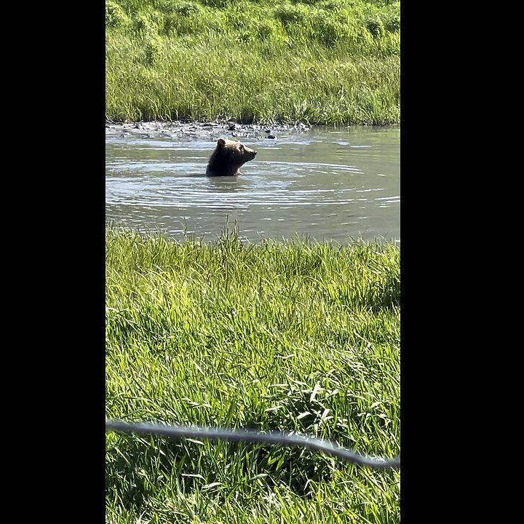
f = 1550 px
> How far is the wire in foreground at (252, 438) from me, looking through this camera? Give it in feet.
6.5 ft.
